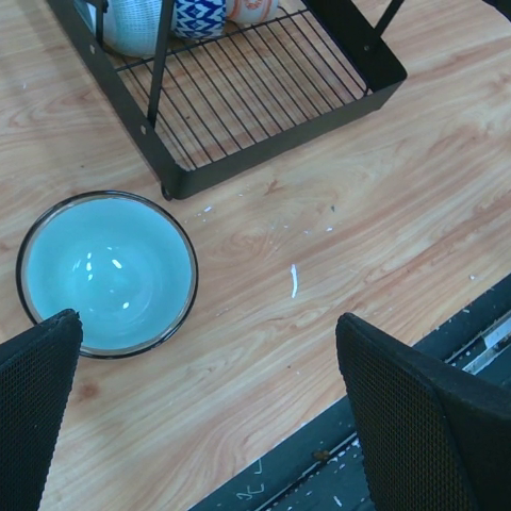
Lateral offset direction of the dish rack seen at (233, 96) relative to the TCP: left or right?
From what I can see, right.
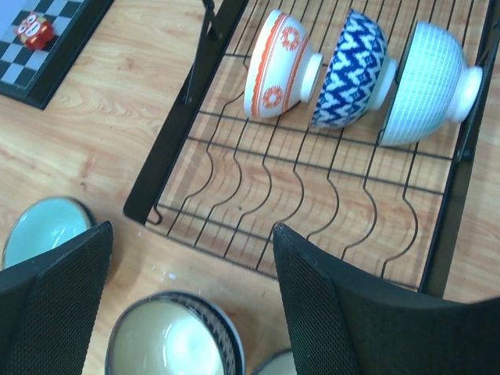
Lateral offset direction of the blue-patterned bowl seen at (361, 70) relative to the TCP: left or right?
From what I can see, right.
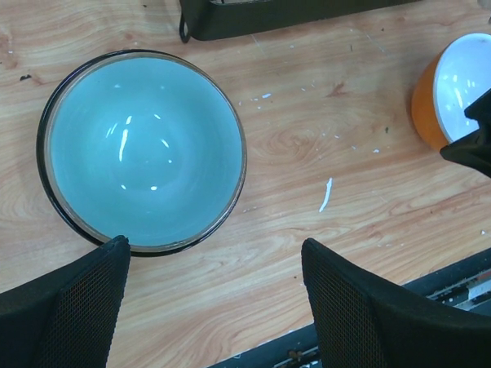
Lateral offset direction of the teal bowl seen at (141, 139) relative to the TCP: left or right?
From what I can see, left.
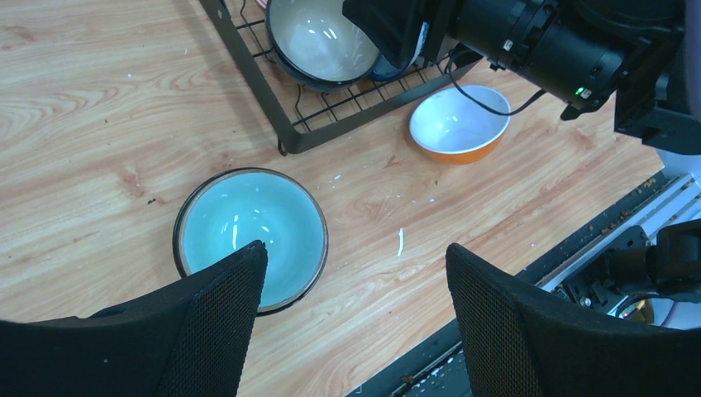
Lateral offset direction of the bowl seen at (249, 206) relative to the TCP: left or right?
From what I can see, left.
